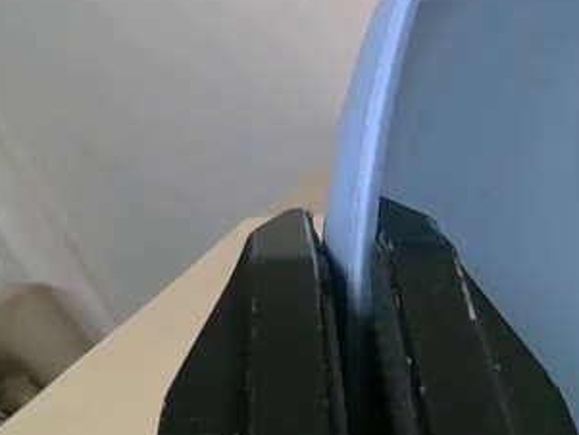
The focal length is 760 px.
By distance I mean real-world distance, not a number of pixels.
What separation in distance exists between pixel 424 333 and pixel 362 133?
2.4 cm

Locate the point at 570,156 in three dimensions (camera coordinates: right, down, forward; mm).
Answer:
(53, -12, 147)

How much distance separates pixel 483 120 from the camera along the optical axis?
0.426 ft

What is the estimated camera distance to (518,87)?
136mm

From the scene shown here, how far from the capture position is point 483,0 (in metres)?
0.128

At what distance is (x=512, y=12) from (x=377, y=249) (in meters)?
0.073

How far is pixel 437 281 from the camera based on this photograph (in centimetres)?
7.4

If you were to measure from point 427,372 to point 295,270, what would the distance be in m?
0.016

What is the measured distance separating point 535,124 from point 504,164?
0.012 m

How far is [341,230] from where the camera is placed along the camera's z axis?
8.2cm

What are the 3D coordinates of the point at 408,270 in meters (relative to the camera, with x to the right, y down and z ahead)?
(0.012, 0.005, 0.075)

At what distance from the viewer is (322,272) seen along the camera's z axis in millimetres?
77

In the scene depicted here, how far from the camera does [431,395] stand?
65 mm

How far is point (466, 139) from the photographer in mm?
126

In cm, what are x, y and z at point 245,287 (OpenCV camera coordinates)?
(-0.4, 0.7, 7.5)

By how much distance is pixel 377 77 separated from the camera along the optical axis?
0.085 metres

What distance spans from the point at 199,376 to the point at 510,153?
0.279 ft
